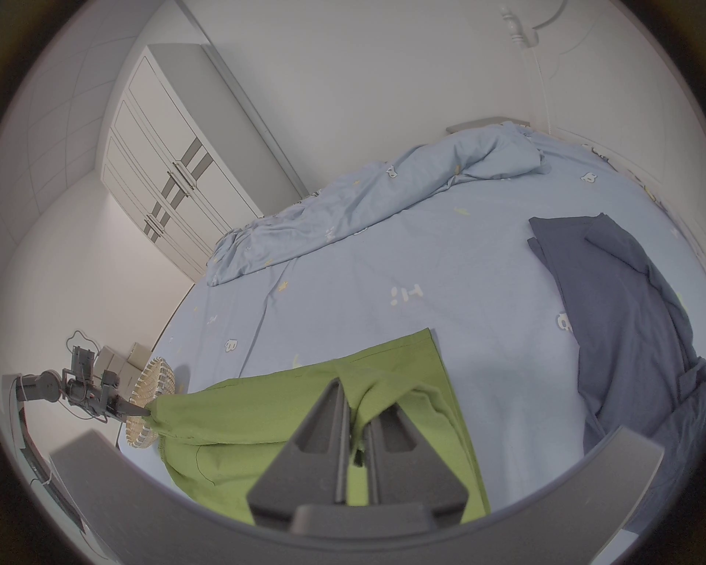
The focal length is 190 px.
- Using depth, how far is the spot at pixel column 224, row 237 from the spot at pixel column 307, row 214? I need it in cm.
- Roughly 68.6 centimeters.
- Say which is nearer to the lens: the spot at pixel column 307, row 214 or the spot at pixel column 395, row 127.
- The spot at pixel column 307, row 214 sits closer.
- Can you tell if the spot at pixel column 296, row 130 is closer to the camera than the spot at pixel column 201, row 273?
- yes
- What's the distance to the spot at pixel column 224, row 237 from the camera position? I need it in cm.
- 93.3 centimeters or so.
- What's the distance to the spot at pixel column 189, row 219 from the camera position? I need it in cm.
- Roughly 116.7 centimeters from the viewpoint.
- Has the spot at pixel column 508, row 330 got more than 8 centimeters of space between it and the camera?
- yes
